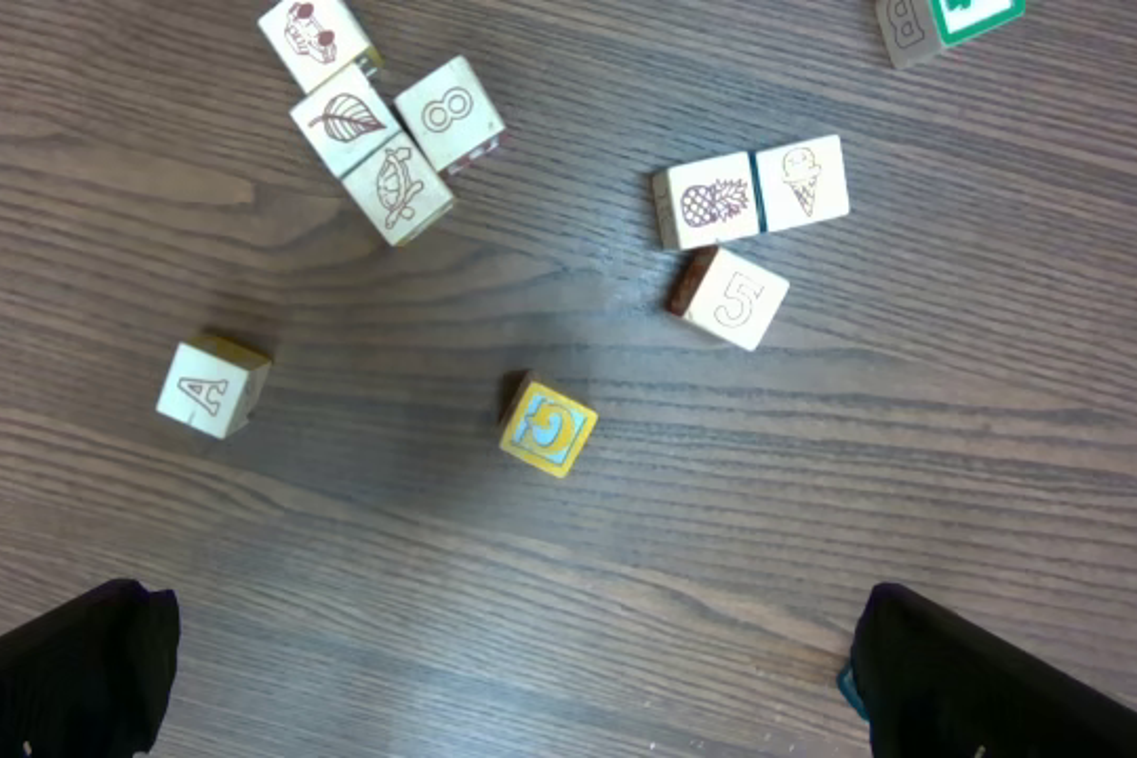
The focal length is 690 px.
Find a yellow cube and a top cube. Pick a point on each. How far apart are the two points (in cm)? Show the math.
Yellow cube: at (550, 422), depth ≈ 26.5 cm
Top cube: at (321, 60), depth ≈ 24.4 cm
Gap across the image ≈ 15.6 cm
Depth gap = 26.5 − 24.4 = 2.1 cm
Distance = √(gap across the image² + depth gap²) = √(15.6² + 2.1²) = 15.7 cm
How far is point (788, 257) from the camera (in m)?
0.281
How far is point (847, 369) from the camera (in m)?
0.288
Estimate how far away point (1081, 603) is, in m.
0.303
